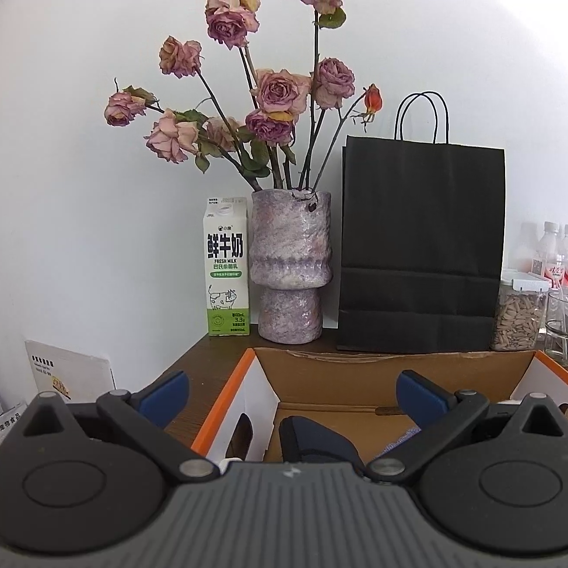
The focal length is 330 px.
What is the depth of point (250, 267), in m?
0.539
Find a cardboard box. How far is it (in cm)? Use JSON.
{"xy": [348, 393], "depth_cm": 33.1}
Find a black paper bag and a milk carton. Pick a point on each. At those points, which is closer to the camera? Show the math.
Black paper bag: pixel (423, 209), depth ≈ 45.0 cm
Milk carton: pixel (226, 213), depth ≈ 51.7 cm
Compare the depths: 45.0 < 51.7
Answer: black paper bag
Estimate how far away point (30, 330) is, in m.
0.807
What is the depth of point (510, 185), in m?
0.499
